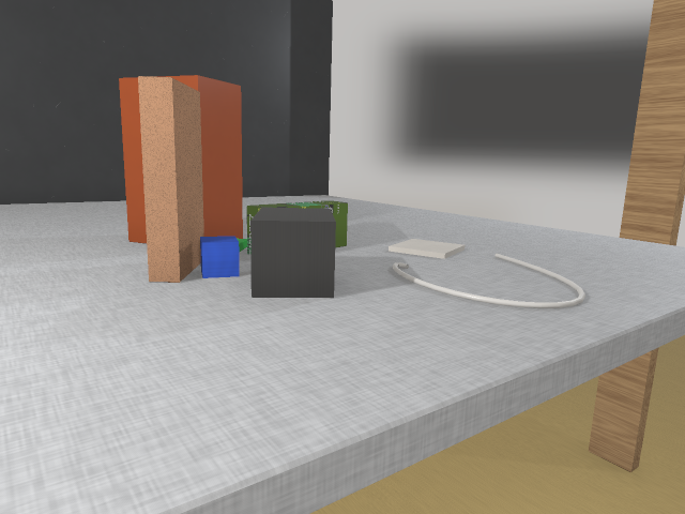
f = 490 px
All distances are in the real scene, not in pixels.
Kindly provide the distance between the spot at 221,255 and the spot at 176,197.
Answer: ~2.9 in
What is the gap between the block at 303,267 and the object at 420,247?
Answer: ~5.9 in
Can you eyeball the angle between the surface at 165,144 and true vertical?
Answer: ~0°
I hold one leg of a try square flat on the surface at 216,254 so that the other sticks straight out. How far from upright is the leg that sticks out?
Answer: ~90°
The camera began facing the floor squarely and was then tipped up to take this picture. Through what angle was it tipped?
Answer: ~78°
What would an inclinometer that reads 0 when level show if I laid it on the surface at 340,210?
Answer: ~90°
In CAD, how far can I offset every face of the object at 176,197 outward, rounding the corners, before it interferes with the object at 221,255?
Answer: ~0.3 in
